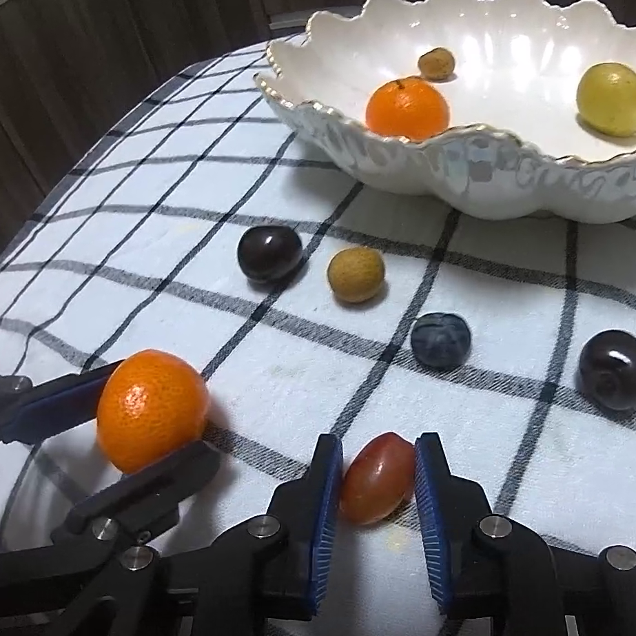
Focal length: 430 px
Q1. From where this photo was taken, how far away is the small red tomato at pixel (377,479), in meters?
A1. 0.113 m

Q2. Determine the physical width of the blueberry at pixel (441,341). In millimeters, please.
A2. 22 mm

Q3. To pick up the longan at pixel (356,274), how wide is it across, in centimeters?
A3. 2.3 cm

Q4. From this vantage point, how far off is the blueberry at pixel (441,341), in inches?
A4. 5.7 in

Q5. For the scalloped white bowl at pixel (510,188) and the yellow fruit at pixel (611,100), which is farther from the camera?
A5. The yellow fruit

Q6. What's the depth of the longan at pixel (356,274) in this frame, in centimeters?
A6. 16.2 cm

